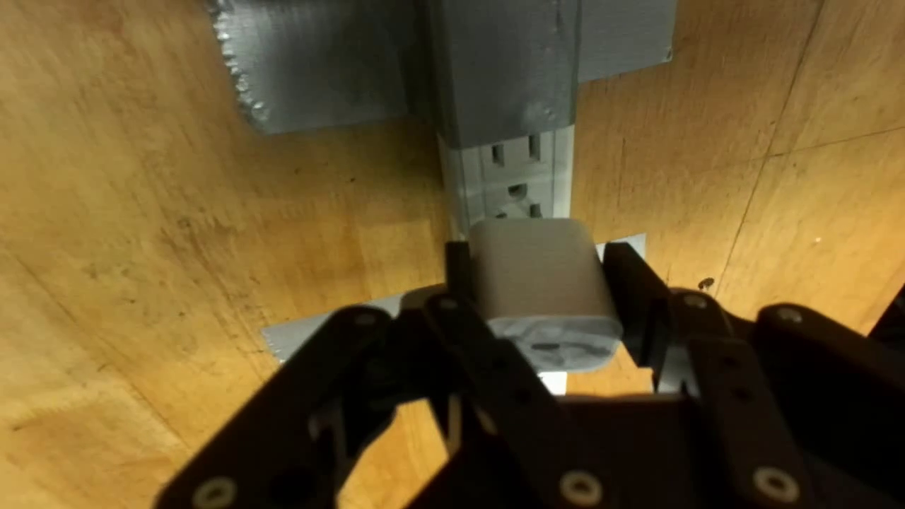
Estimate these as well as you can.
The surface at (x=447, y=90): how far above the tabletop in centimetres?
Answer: It's 2.8 cm up.
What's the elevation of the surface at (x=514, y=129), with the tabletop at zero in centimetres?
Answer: Its height is 2.8 cm.
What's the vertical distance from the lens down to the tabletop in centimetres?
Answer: The camera is at 17.2 cm.
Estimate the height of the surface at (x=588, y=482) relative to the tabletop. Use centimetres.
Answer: It's 14.5 cm up.
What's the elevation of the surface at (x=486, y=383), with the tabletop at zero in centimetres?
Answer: Its height is 12.3 cm.
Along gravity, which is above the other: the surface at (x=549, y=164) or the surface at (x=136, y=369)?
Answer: It's the surface at (x=549, y=164).
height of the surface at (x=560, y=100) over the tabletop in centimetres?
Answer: It's 2.9 cm up.
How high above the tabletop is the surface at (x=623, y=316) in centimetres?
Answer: It's 8.7 cm up.
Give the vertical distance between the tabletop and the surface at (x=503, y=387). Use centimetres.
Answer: Its height is 12.5 cm.
